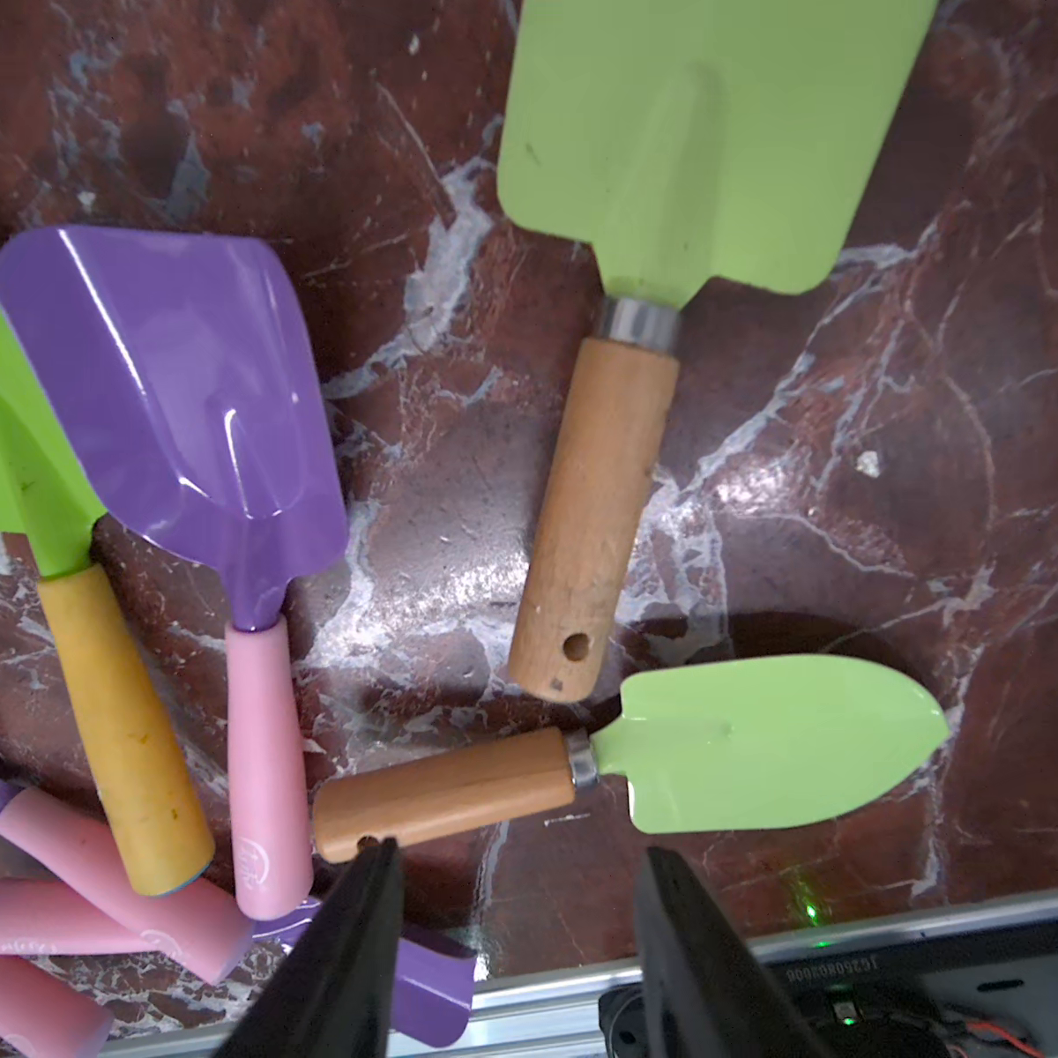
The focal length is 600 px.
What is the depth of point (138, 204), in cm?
13.9
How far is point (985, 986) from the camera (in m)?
0.22
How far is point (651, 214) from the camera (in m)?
0.13
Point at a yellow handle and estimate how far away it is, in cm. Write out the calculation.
Pixel: (137, 762)
Endpoints: (69, 574), (180, 886)
Span in pixels = sqrt((180 - 69)^2 + (886 - 574)^2) = 331 px
Physical span: about 9.9 cm
Depth = focal length * physical span / span in pixels = 600 * 9.9 / 331 = 17.9 cm
